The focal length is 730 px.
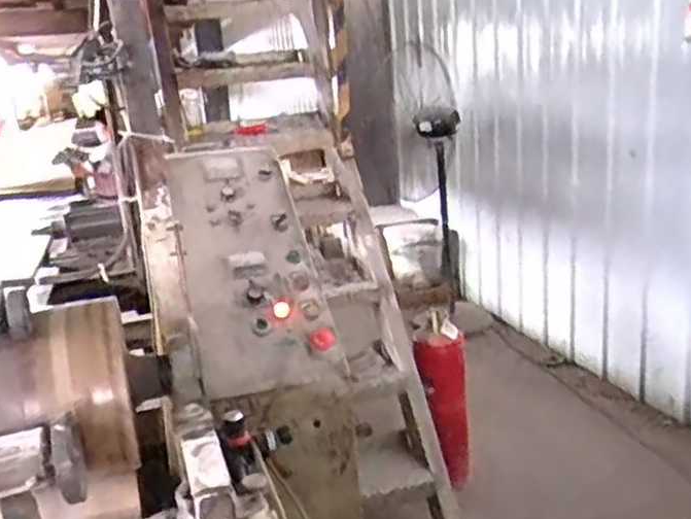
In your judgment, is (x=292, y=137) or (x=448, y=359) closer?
(x=448, y=359)

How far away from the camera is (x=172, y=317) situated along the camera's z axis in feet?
3.751

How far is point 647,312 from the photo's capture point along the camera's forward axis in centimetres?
208.7

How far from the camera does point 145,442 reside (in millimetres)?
1276

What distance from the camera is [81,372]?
89.6 cm

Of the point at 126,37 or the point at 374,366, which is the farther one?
the point at 374,366

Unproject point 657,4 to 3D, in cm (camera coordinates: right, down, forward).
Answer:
(90.6, -74.0, 210.8)

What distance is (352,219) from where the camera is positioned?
2.169 meters

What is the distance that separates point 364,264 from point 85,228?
1.024 m

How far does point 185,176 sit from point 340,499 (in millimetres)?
673

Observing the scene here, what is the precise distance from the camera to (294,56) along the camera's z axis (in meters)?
2.410

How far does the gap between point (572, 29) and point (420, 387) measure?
1.417 metres

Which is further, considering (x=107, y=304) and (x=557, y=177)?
(x=557, y=177)

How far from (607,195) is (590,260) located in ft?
0.788

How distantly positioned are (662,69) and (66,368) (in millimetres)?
1956

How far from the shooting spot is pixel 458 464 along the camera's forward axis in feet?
6.452

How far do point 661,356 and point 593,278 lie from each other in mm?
454

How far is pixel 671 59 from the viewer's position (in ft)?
6.929

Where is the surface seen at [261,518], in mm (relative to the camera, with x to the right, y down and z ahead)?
(-103, 317, 887)

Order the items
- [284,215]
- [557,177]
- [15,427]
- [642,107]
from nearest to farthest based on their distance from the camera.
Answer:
[15,427] < [284,215] < [642,107] < [557,177]

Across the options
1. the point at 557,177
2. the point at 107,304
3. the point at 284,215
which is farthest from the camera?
the point at 557,177

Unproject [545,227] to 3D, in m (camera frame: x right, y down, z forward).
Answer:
(0.795, -0.129, 2.888)

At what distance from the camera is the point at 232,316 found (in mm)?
1238
